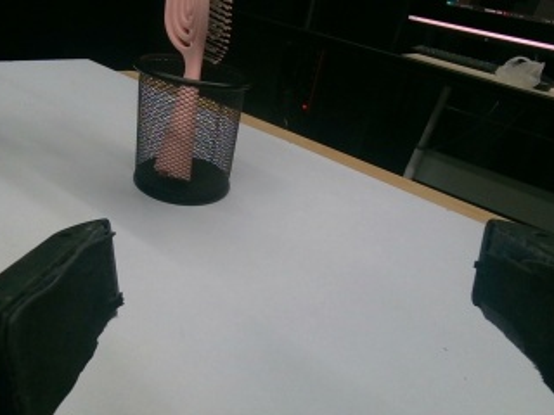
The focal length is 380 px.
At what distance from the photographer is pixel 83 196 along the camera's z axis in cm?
27.8

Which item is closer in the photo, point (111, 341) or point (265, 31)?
point (111, 341)

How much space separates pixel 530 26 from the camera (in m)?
1.368

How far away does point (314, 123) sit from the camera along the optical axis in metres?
2.008

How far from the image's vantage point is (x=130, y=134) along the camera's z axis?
0.397 m

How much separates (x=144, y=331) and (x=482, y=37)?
1.673 metres

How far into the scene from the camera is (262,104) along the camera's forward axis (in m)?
1.666

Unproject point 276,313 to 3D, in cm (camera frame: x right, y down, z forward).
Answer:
(-0.1, 6.2, 22.1)

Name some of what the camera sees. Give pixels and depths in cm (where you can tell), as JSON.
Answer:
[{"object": "black mesh cup", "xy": [187, 130]}, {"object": "pink hairbrush", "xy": [186, 33], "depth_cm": 30.3}]

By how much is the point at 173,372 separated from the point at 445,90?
5.383ft

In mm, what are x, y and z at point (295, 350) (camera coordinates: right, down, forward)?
(9, 76, 201)

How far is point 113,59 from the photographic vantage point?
128.3cm

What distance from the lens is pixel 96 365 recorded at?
16.6 cm

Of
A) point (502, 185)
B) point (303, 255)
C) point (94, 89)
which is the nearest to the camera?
point (303, 255)

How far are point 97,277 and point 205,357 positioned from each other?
0.406ft

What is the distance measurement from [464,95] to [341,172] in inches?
58.66

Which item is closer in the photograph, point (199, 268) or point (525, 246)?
point (525, 246)

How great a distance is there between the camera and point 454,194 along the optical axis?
1.728 metres
